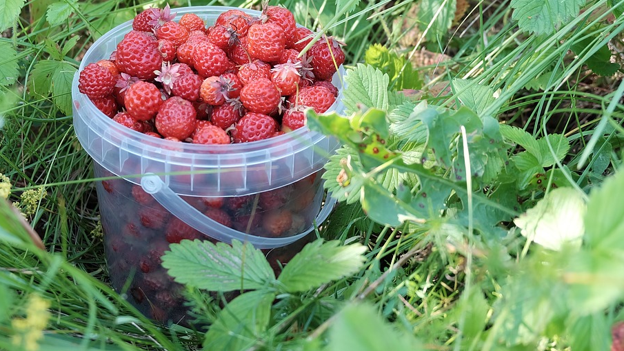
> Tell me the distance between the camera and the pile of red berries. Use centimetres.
44.4 cm
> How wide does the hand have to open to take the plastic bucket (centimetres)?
11.4 cm
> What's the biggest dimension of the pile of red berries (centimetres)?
12.8 cm
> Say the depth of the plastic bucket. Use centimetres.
41.8 cm
